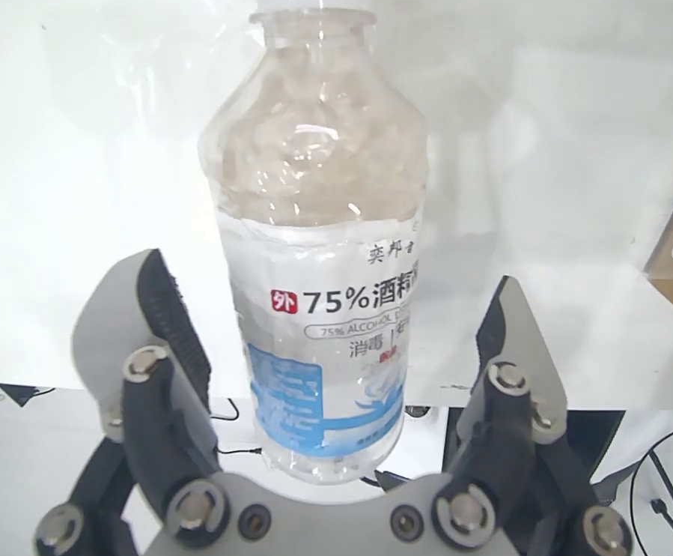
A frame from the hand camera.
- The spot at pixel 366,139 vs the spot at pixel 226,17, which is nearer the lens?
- the spot at pixel 366,139
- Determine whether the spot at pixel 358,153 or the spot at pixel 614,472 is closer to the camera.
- the spot at pixel 358,153
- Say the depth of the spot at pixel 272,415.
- 12.6 cm
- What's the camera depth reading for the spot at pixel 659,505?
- 140.7 cm
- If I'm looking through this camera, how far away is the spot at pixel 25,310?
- 19.2 cm
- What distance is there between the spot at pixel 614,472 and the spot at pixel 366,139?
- 93.7 cm
